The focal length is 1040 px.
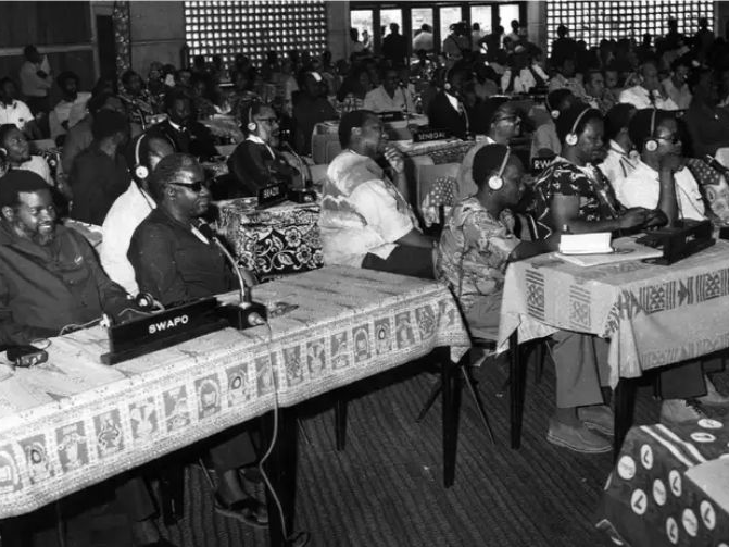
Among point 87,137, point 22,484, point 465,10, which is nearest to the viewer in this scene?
point 22,484

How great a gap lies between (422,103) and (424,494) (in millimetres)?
8580

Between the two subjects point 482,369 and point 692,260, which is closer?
point 692,260

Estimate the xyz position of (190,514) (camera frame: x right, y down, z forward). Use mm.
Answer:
(-586, 814, 3535)

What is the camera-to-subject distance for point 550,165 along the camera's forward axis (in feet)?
13.8

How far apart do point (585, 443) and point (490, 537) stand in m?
0.78

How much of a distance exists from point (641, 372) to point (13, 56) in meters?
11.7

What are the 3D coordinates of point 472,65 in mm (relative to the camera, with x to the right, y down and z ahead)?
(1323, -2552, 12821)

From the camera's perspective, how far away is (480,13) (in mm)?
18589

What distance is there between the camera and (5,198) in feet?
10.5

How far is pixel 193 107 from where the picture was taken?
8089 mm

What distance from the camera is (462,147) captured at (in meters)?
7.43

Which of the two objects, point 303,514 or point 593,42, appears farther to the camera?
point 593,42

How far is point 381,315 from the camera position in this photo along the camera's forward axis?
126 inches

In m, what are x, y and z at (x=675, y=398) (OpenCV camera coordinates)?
(1.21, 0.49, 4.03)

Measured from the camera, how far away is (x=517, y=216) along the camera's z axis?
15.1 feet

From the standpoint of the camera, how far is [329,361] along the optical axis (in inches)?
121

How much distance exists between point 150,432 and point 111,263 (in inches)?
56.4

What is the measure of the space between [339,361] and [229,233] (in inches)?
86.5

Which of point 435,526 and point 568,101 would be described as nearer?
point 435,526

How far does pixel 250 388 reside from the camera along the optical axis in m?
2.84

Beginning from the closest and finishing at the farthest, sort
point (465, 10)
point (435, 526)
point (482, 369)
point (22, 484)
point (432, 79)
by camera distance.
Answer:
point (22, 484) < point (435, 526) < point (482, 369) < point (432, 79) < point (465, 10)

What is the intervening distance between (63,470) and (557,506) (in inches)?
68.5
